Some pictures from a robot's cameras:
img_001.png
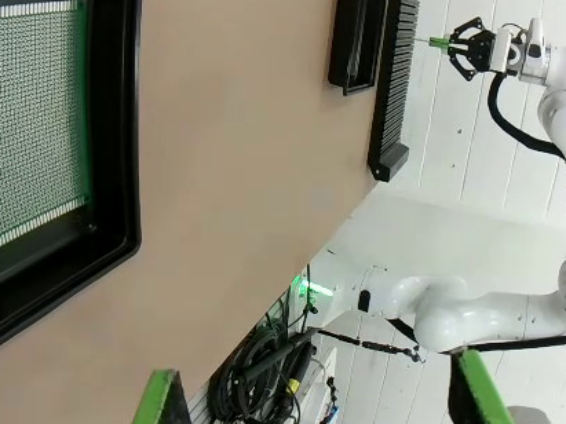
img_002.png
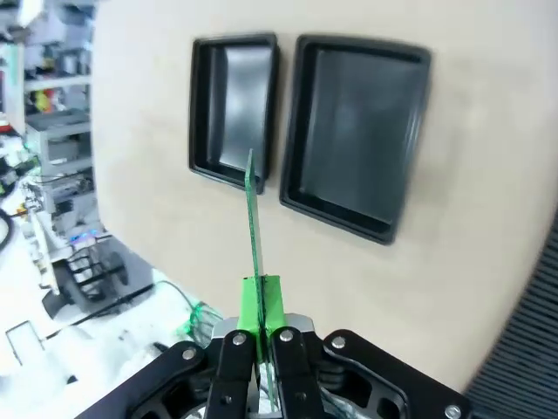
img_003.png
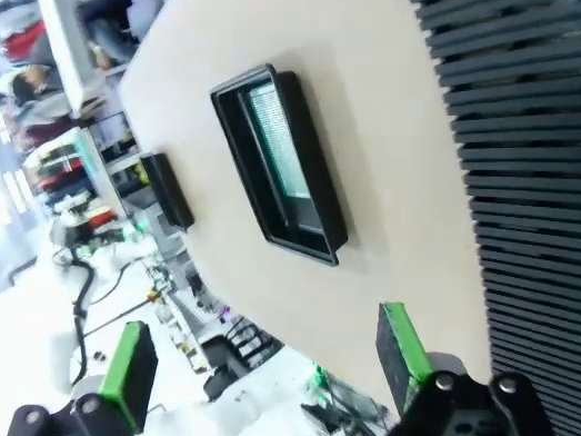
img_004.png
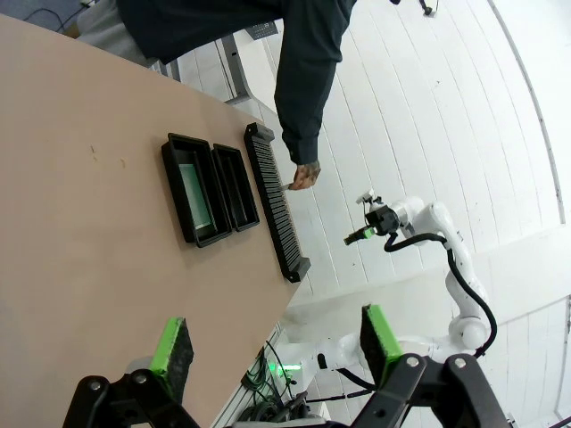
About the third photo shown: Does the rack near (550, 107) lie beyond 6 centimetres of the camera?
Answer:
Yes.
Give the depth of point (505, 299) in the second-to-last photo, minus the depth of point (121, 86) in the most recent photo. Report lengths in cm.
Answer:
-19.4
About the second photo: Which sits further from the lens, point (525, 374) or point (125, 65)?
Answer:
point (125, 65)
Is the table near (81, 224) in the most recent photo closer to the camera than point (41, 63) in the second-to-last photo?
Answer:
Yes.
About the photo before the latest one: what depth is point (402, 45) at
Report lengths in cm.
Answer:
22.7
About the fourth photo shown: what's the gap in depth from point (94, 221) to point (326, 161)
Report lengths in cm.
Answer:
172.8
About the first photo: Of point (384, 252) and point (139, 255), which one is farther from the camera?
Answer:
point (384, 252)
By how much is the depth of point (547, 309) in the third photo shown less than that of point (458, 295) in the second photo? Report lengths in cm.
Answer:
8.7
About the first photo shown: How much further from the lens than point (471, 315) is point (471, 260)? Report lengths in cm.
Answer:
109.5
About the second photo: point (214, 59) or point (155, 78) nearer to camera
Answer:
point (214, 59)
